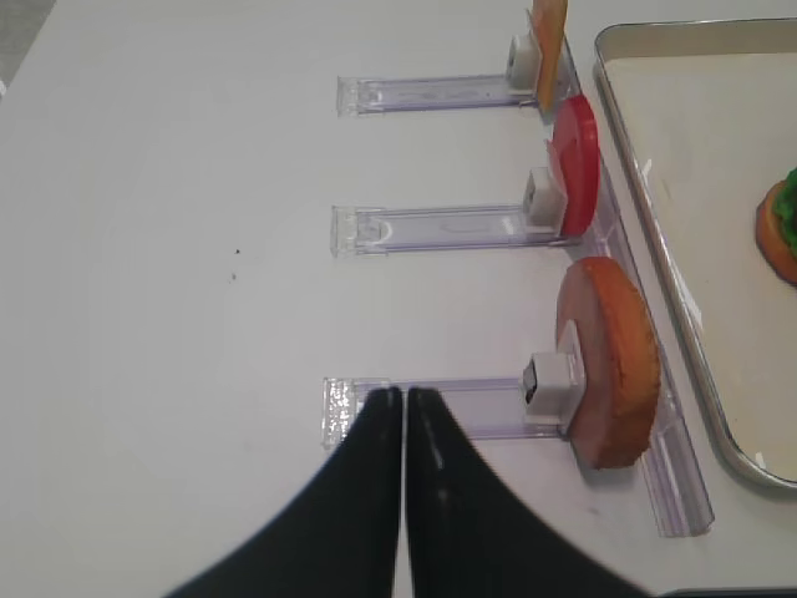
**Question:** Should the end effector go left or right so it's aligned with the orange speckled bun at [610, 361]?
**Answer:** Right.

**Question:** What distance along the pointing axis separates the jaws from the orange speckled bun at [610, 361]?
**Answer:** Approx. 0.118 m.

